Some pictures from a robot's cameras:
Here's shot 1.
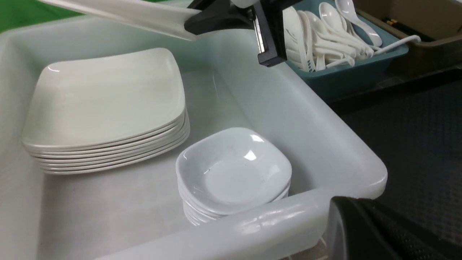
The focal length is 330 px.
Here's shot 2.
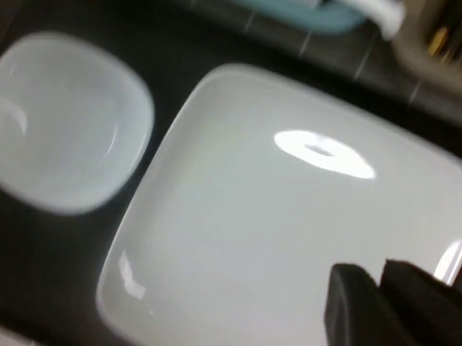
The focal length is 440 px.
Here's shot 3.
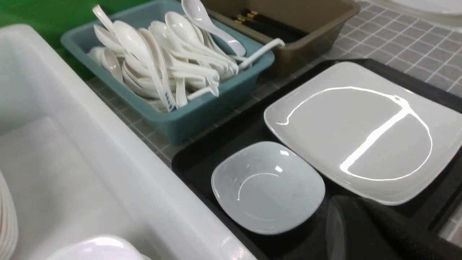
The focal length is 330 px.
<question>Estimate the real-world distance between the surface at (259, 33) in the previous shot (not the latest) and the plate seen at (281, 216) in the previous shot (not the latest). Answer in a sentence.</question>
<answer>The estimated distance from the plate seen at (281, 216) in the previous shot (not the latest) to the surface at (259, 33) in the previous shot (not the latest) is 0.144m.</answer>
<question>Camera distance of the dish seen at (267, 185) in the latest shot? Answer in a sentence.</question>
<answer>In camera coordinates, the dish seen at (267, 185) in the latest shot has a depth of 0.430m.</answer>
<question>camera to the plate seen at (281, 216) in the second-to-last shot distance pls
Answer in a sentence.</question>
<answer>The z-distance from the camera to the plate seen at (281, 216) in the second-to-last shot is 0.337m.</answer>
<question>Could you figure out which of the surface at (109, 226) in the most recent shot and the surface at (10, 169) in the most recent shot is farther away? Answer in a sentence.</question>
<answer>Given the surface at (109, 226) in the most recent shot and the surface at (10, 169) in the most recent shot, the farther one from the lens is the surface at (10, 169) in the most recent shot.</answer>
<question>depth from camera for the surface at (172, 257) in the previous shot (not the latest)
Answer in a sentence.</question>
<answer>The scene depth at the surface at (172, 257) in the previous shot (not the latest) is 0.333m.</answer>
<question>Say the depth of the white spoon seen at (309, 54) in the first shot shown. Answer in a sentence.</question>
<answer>The z-distance from the camera to the white spoon seen at (309, 54) in the first shot shown is 0.586m.</answer>
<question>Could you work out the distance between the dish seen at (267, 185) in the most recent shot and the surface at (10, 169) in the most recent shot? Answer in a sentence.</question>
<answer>Between the dish seen at (267, 185) in the most recent shot and the surface at (10, 169) in the most recent shot, the distance is 0.360m.</answer>
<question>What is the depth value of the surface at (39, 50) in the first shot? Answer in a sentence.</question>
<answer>The range from the camera to the surface at (39, 50) in the first shot is 0.589m.</answer>
